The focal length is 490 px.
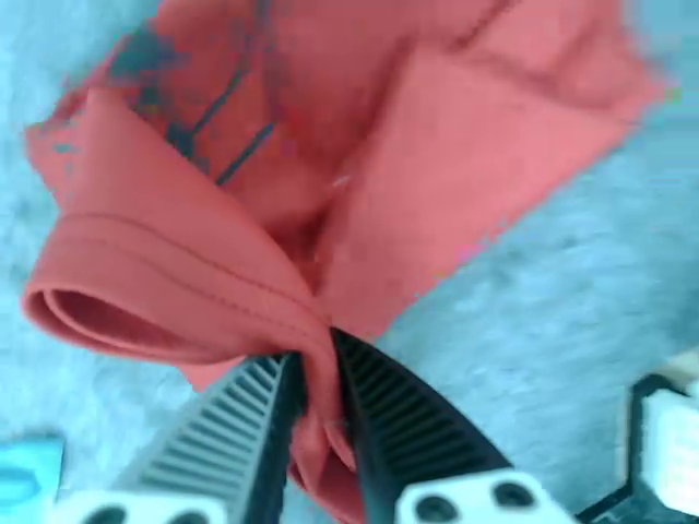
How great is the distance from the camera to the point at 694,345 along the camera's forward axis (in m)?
0.229

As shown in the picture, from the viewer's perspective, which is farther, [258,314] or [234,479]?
[258,314]

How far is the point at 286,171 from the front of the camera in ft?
0.623

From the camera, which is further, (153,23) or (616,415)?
(616,415)

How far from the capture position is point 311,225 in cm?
19.1

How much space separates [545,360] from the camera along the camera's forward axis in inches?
9.06

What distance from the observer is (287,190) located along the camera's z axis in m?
0.188

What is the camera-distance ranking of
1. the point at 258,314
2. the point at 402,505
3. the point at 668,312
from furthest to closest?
the point at 668,312, the point at 258,314, the point at 402,505

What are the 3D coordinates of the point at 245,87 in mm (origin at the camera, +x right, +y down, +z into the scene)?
(-38, -65, 184)

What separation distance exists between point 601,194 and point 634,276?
4.2 centimetres

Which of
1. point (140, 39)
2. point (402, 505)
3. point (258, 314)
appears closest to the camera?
point (402, 505)

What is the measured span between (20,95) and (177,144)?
68 millimetres

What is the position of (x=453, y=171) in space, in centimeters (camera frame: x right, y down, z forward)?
(4.1, -3.5, 19.0)

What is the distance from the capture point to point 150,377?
9.03 inches

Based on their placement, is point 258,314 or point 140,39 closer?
point 258,314

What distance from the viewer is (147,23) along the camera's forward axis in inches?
7.04

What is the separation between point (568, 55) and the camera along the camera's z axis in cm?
18.3

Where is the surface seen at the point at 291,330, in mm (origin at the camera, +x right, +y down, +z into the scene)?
(-13, 16, 117)

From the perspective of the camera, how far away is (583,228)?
20.9cm

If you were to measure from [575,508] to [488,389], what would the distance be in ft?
0.290

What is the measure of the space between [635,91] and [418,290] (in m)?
0.111

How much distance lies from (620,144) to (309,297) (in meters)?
0.149

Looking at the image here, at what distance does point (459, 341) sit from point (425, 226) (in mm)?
61
